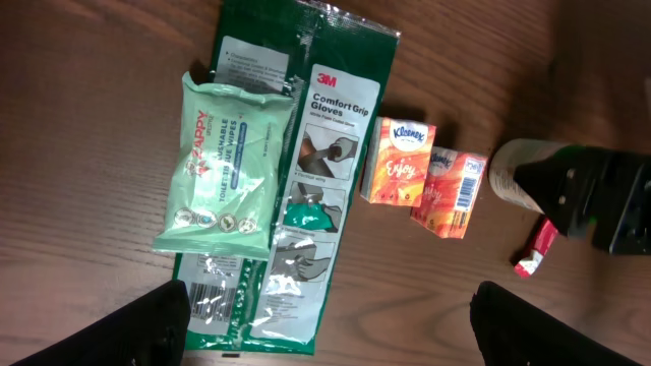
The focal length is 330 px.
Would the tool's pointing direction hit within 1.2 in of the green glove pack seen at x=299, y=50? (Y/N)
N.
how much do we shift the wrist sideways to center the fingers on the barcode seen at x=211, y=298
3.8 in left.
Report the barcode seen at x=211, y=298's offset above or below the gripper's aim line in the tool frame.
5.3 in down.
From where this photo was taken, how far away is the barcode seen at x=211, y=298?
Roughly 10.8 in.
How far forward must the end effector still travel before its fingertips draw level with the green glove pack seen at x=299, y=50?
Roughly 8.0 in.
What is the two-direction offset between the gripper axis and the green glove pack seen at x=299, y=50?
0.9 in left, 2.1 in up.
